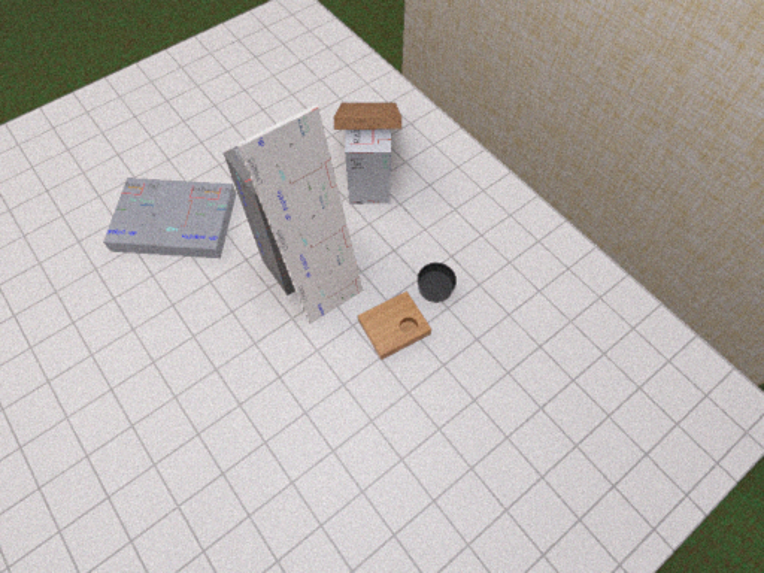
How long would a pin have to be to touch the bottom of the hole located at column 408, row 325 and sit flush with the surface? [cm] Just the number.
1.1
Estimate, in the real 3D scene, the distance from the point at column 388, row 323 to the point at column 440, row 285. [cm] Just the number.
7.9
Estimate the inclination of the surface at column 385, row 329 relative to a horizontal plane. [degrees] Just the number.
0
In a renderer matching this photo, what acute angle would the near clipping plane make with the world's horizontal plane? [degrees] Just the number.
28
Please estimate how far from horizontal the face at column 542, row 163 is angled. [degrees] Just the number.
90
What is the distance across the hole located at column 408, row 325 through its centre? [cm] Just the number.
2.0
